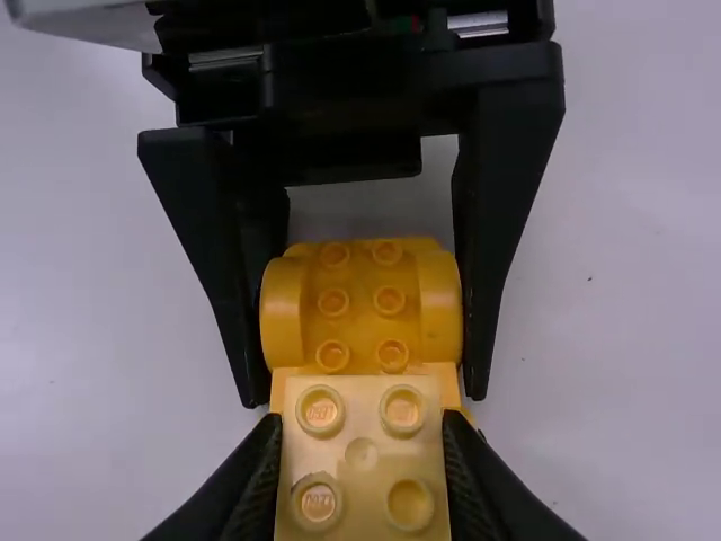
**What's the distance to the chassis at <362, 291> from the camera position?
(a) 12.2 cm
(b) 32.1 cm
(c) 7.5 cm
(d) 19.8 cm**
(a)

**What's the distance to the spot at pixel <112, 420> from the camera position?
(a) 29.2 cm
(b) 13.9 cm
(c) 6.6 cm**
(b)

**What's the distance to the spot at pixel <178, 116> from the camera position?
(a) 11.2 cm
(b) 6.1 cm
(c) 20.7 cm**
(a)

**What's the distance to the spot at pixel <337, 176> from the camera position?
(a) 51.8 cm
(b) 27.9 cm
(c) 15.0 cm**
(c)

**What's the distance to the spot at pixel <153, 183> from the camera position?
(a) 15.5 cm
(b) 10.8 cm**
(b)

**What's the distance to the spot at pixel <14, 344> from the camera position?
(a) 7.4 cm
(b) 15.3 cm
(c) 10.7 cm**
(b)

